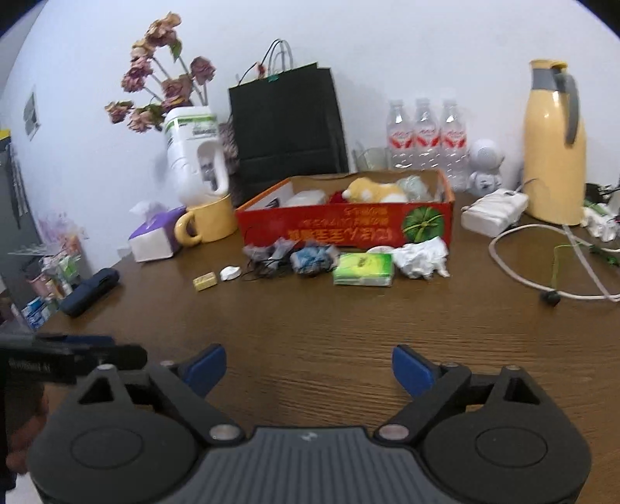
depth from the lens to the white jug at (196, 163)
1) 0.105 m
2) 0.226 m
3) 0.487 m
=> 3)
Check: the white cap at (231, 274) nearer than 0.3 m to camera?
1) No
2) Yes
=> 1)
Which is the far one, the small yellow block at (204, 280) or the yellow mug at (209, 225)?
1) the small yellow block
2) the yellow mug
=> 2)
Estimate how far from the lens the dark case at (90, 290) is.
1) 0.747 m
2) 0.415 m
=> 2)
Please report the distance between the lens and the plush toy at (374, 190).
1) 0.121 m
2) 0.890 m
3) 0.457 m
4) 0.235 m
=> 3)
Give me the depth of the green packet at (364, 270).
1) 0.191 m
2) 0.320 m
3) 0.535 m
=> 2)
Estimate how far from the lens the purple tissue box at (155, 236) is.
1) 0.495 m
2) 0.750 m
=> 1)
